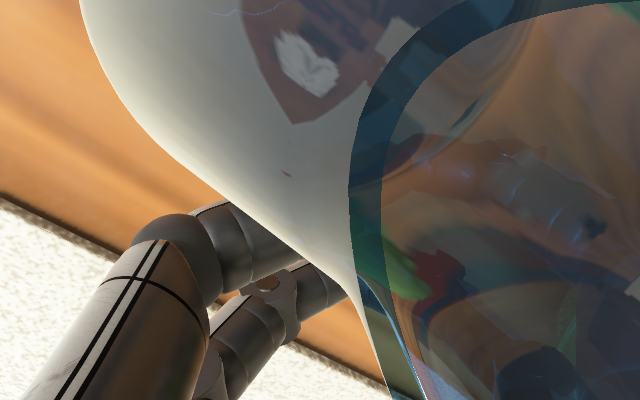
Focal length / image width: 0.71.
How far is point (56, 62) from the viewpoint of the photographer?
0.21 m

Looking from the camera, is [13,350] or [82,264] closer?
[82,264]

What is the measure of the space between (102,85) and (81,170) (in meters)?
0.05

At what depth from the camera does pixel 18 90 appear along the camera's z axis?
215 mm

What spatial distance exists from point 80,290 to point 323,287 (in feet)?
0.66

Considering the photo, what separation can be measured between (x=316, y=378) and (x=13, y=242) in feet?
0.68

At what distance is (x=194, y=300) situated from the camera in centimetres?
7.0

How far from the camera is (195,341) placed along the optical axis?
2.60 inches

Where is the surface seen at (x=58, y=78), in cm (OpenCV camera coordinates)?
(-12.1, -5.6, 21.3)

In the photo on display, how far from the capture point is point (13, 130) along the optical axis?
0.23 meters

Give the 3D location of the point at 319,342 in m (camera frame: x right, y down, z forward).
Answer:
(0.000, 0.099, 0.319)

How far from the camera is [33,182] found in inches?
9.56

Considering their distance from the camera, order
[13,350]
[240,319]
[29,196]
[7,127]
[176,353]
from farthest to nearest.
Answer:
[13,350]
[29,196]
[7,127]
[240,319]
[176,353]

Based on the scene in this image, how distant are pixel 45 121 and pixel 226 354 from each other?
0.588ft

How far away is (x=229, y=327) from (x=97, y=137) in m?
0.16

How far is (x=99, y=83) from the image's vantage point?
21.5 cm

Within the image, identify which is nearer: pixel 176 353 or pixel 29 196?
pixel 176 353

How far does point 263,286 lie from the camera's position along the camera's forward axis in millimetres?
125

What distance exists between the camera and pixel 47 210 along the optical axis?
0.829 feet

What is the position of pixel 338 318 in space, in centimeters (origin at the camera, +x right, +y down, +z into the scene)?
(1.2, 7.9, 30.6)

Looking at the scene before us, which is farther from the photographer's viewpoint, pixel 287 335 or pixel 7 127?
pixel 7 127

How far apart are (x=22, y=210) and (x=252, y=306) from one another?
7.54 inches

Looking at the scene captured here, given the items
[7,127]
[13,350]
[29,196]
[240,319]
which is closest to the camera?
[240,319]
